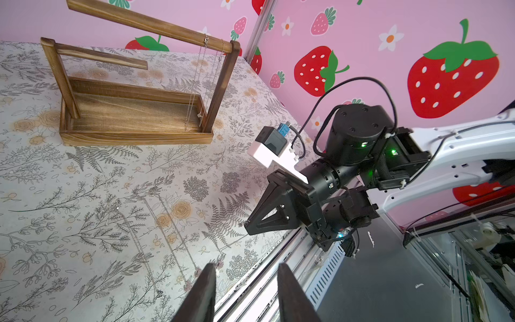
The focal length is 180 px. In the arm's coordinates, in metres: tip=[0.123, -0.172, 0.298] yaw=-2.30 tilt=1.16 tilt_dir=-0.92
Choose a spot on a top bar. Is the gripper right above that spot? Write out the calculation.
Top bar: pixel (150, 23)
Where the gripper would land: (181, 300)
Error right in the image: about -0.140 m
Error up in the image: about 0.299 m
Image right, in the arm's axes = (cos(yaw), sin(yaw)) = (cos(-2.30), sin(-2.30)) = (-0.666, -0.746)
Image up, in the arm's axes = (-sin(yaw), cos(yaw)) = (0.746, -0.666)
Move = error right * image right + error up * image up = -0.140 * (-0.666, -0.746) + 0.299 * (0.746, -0.666) = (0.316, -0.095) m
Target = tip + move = (0.123, -0.172) + (0.316, -0.095) = (0.439, -0.267) m
Length of the move = sqrt(0.316^2 + (-0.095)^2) = 0.330 m
Lined up (within 0.02 m)? 0.330 >= 0.02, so no
